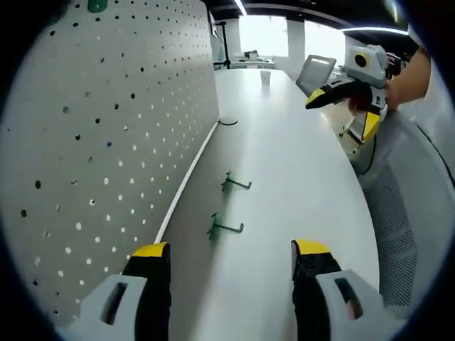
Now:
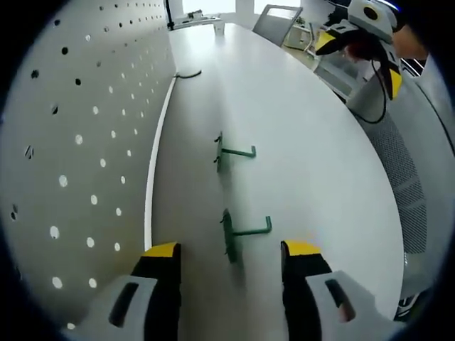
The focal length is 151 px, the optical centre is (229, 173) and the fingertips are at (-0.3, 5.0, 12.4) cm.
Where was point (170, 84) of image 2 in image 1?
[212, 128]
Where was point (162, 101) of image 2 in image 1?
[201, 141]
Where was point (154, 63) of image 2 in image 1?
[199, 100]
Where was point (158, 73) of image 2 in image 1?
[202, 112]
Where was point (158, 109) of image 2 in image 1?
[196, 147]
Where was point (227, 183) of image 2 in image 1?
[225, 199]
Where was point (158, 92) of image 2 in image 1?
[200, 133]
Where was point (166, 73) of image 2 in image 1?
[210, 115]
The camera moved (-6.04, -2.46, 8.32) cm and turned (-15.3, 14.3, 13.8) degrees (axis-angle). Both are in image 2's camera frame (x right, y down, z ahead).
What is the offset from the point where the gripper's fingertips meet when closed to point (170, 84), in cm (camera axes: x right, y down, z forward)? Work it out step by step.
In image 1: (212, 128)
Lens distortion: too large to triangulate
Depth ~ 23.4 cm
Right of the camera ~ -11.1 cm
Down from the camera ~ -16.9 cm
Offset = (right, down, depth) - fingertips = (-11.1, -16.9, 23.4) - (-0.3, 5.0, 12.4) = (-10.8, -21.9, 11.0) cm
Would closing now pinch that exact spot? no
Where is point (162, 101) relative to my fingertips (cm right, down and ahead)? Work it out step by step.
In image 1: (201, 141)
Lens distortion: too large to triangulate
Depth ~ 19.4 cm
Right of the camera ~ -10.2 cm
Down from the camera ~ -10.9 cm
Offset = (right, down, depth) - fingertips = (-10.2, -10.9, 19.4) - (-0.3, 5.0, 12.4) = (-9.9, -15.9, 7.0) cm
Would closing now pinch that exact spot? no
